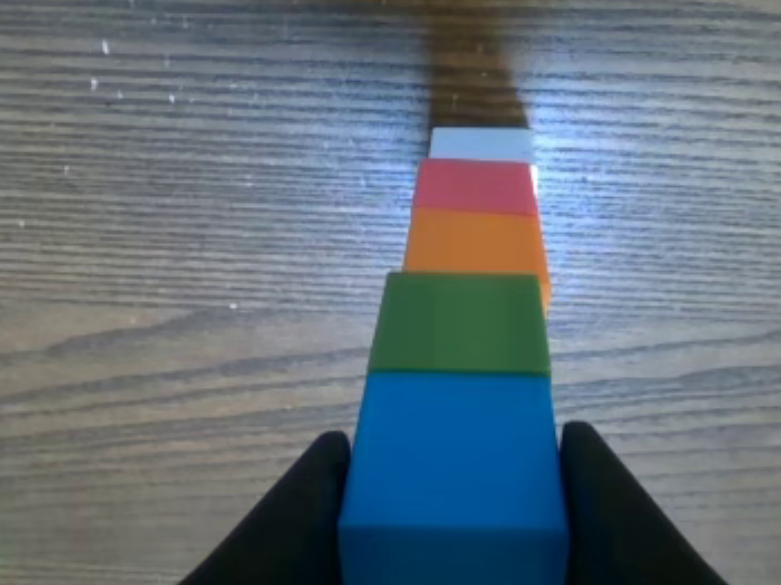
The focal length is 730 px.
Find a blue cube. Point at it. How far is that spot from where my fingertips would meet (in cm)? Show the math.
Where the fingertips would meet: pixel (443, 471), depth ≈ 9.9 cm
Blue cube: pixel (451, 514), depth ≈ 7.6 cm
Ahead = object depth − fingertip depth = 7.6 − 9.9 = -2.3 cm
Right of the fingertips ≈ 0.1 cm
Down from the fingertips ≈ -0.2 cm
Total distance = √(ahead² + right² + down²) = √((-2.3)² + 0.1² + (-0.2)²) = 2.3 cm
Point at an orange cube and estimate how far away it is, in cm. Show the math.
Location: (460, 240)
Opposite edges: (411, 227), (545, 264)
Size in the image = √((545 − 411)² + (264 − 227)²) = 139 px
Physical size ≈ 2.6 cm
Depth = focal length × physical size / size in the image = 730 × 2.6 / 139 = 13.7 cm
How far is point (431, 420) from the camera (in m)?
0.088
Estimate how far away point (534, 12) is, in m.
0.178
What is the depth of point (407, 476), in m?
0.080
